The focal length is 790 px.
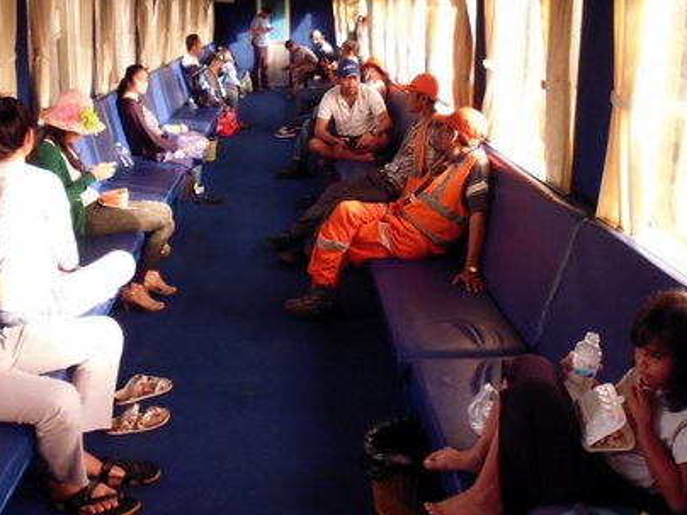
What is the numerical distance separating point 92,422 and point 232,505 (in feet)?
2.60

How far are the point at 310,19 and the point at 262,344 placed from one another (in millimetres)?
19414

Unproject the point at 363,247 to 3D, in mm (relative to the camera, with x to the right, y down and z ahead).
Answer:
(127, -68, 5136)

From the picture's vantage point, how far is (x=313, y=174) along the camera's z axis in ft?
32.3

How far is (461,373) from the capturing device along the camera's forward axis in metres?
3.52

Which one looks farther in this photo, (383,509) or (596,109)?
(596,109)

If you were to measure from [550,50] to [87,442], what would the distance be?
3162mm

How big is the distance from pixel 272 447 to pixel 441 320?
1.05m

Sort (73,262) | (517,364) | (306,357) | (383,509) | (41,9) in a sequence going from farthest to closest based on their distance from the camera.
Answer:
(41,9) > (306,357) > (73,262) > (383,509) > (517,364)

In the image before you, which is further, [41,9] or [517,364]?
[41,9]

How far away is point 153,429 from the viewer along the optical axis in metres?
3.99

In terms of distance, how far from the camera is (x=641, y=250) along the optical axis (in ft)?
10.1

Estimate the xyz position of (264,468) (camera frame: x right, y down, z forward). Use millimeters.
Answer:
(-365, 972, 3714)

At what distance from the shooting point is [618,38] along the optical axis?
11.3 feet

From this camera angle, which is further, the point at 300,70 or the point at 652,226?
the point at 300,70

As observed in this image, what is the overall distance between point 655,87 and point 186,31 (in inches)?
596

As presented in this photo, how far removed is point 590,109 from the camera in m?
4.13

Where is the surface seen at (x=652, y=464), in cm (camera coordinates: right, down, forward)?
(88, 59, 229)

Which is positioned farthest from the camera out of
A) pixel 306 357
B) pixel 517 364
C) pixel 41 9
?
pixel 41 9

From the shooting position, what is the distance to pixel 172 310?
217 inches

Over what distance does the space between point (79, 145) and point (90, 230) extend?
1.24 metres

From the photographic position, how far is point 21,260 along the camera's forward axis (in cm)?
347

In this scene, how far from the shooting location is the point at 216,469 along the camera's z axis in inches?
145
